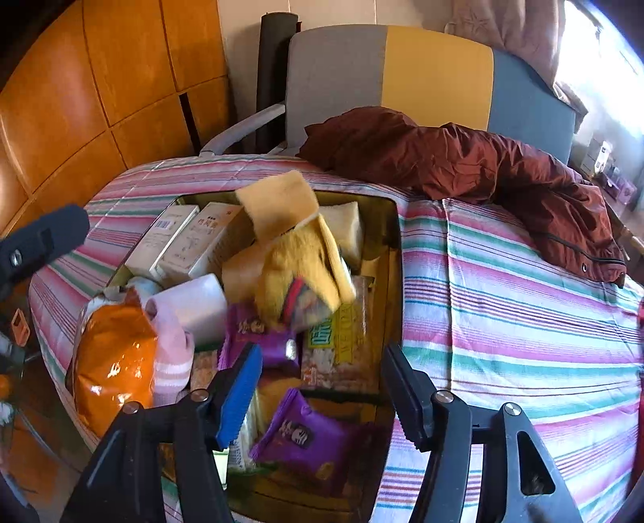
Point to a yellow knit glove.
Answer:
(298, 258)

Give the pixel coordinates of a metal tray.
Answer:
(392,258)

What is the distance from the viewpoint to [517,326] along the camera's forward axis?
199 millimetres

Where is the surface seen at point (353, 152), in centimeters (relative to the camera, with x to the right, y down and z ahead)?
(4.5, -18.4, 31.5)

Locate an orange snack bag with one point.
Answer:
(113, 362)

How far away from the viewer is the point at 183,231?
228mm

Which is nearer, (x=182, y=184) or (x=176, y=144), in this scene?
(x=182, y=184)

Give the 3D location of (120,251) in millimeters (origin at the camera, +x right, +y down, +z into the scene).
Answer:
(-331, -51, 308)

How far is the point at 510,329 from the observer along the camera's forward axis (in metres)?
0.20

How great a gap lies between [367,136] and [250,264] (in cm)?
24.4

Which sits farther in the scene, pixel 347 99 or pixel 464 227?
pixel 347 99

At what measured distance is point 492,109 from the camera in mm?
519

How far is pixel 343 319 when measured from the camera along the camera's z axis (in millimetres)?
180

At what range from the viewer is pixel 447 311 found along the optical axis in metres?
0.21

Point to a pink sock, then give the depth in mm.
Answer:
[173,354], 147 mm

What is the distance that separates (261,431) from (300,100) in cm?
101.2

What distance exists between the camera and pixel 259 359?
0.11 m

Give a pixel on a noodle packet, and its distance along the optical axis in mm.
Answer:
(341,346), 169 mm

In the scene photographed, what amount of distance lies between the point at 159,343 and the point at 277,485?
0.13 metres

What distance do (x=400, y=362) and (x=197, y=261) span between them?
185 millimetres

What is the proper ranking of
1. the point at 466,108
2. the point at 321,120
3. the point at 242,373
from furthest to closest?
the point at 321,120
the point at 466,108
the point at 242,373

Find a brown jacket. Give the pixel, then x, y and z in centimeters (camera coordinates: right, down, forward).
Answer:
(462,161), at (18.4, -15.7, 25.6)

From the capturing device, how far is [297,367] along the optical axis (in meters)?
0.17
